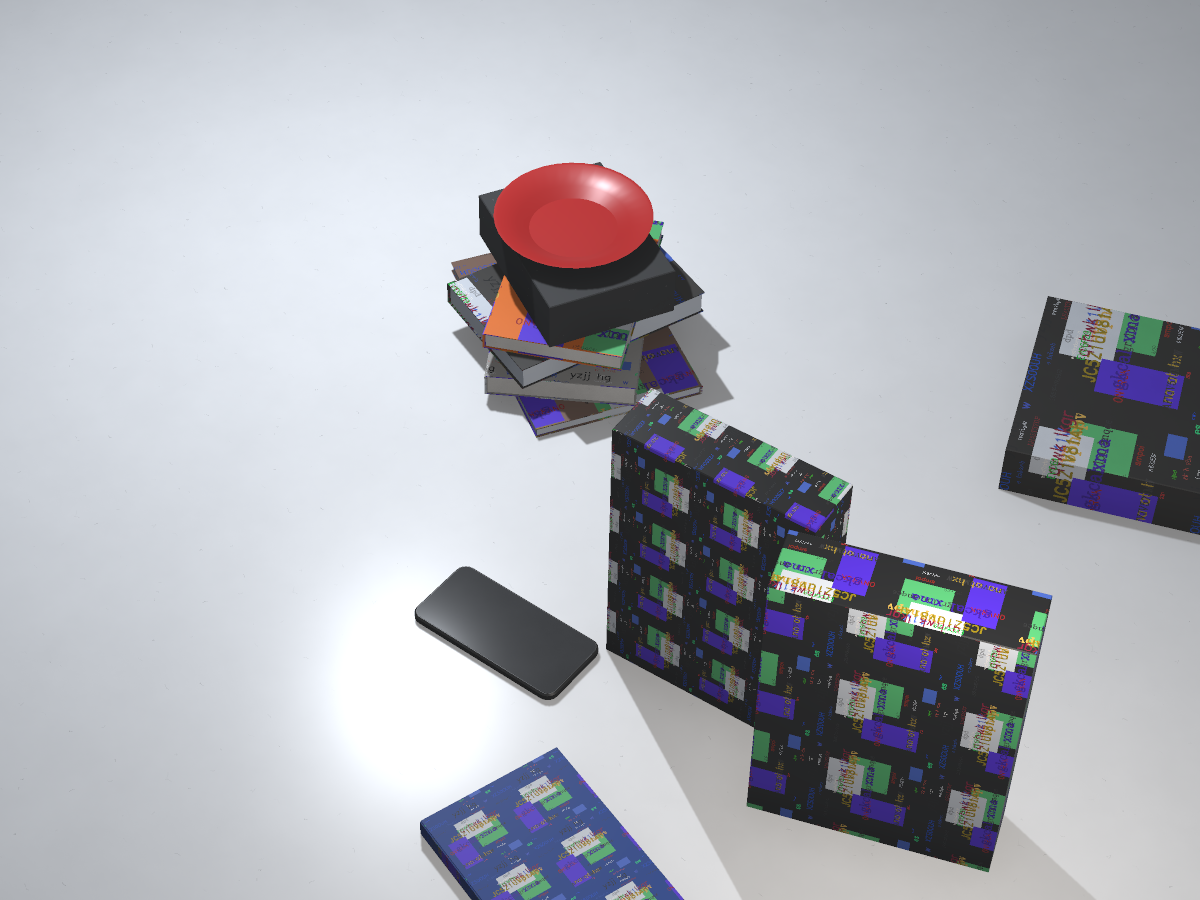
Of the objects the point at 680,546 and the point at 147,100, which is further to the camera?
the point at 147,100

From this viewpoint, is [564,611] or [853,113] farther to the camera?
[853,113]

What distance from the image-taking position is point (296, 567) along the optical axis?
7.151ft

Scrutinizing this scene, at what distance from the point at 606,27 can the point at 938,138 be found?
1.251 ft

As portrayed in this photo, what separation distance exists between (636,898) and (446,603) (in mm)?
336

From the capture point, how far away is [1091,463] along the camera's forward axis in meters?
2.208

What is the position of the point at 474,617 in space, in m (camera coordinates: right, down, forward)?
(-0.105, 0.140, 2.134)

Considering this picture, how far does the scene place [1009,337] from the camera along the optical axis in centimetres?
239.0

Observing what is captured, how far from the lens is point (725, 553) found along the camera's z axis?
1.945 metres

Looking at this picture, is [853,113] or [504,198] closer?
[504,198]

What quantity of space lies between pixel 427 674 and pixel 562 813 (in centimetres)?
18.9

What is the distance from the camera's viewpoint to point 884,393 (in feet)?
7.664

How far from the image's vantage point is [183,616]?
214.0 centimetres

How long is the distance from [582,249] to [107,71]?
655 millimetres

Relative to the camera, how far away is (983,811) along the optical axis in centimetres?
192.3

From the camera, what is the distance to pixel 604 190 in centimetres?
232.0

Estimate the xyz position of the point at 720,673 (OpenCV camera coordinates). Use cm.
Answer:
(9.7, 18.0, 204.8)
